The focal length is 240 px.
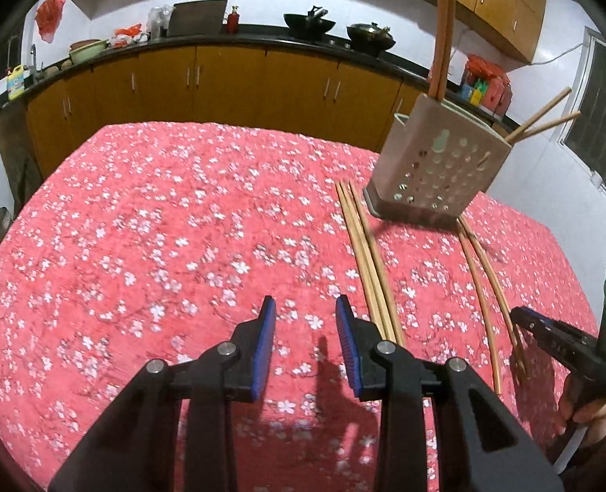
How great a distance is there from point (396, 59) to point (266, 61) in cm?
107.5

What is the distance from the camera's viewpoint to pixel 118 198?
0.645 feet

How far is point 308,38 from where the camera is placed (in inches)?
39.92

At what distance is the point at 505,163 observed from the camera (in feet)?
4.48

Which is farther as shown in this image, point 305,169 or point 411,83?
point 411,83

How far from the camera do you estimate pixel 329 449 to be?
0.11 m

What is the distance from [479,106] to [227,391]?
7.231 feet

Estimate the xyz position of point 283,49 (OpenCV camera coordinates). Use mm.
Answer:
(-101, -983, 907)

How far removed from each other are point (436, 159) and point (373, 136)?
1.29 m

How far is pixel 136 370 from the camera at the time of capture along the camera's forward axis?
11.1 cm

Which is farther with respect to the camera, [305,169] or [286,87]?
[286,87]

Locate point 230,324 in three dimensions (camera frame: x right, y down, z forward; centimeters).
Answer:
(-4.8, 5.2, 15.0)

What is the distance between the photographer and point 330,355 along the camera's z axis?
150mm

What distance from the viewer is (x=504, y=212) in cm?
39.5

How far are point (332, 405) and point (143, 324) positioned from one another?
0.14m

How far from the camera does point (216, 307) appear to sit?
0.509 feet

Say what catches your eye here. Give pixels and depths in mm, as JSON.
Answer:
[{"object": "beige perforated utensil holder", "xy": [433, 172], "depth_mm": 212}, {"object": "desk", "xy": [158, 224], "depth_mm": 189}]

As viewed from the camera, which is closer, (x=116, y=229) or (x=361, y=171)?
(x=116, y=229)
